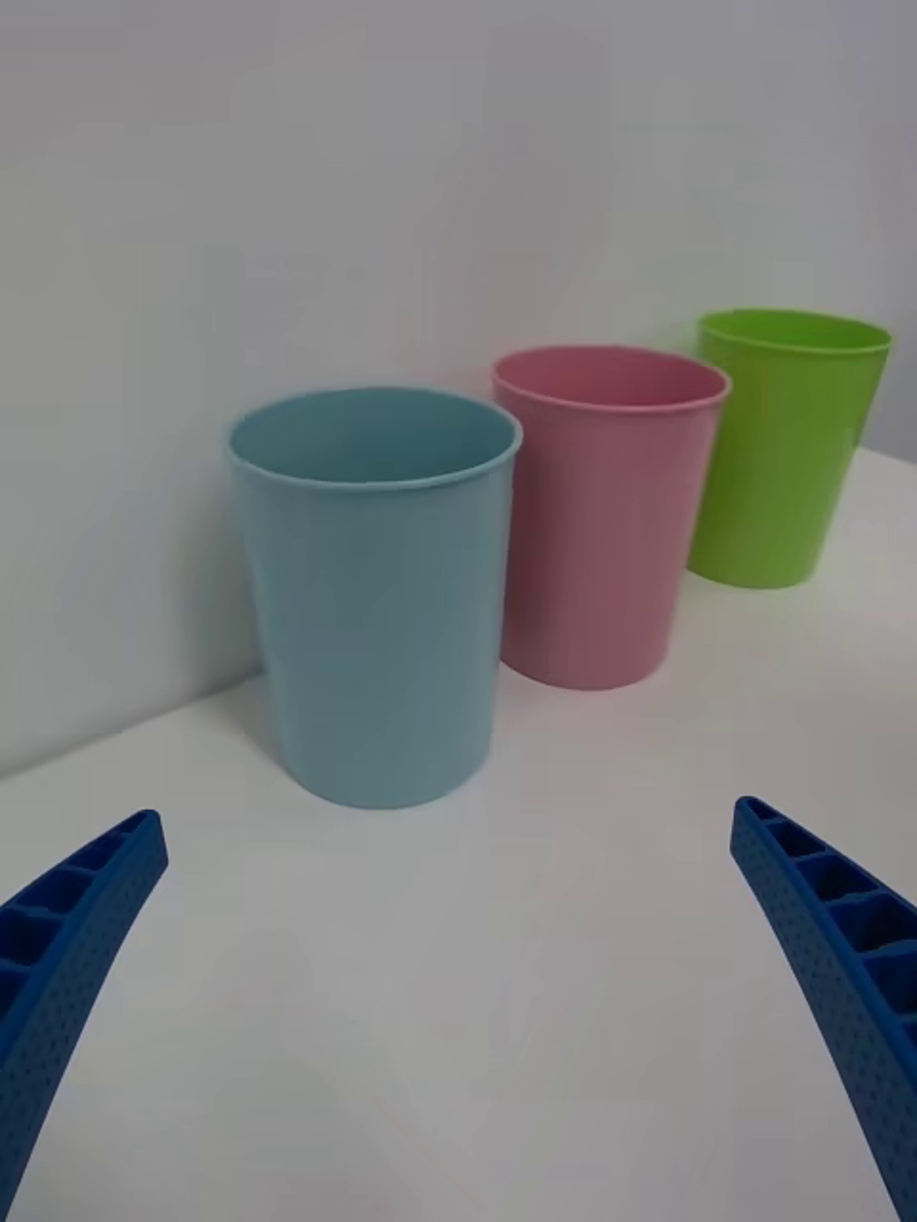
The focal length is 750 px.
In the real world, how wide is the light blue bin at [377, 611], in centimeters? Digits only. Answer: 14.4
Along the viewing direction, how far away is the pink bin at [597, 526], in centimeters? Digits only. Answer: 50.5
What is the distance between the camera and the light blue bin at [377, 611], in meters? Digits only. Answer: 0.396
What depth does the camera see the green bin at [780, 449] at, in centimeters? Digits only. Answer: 64.0
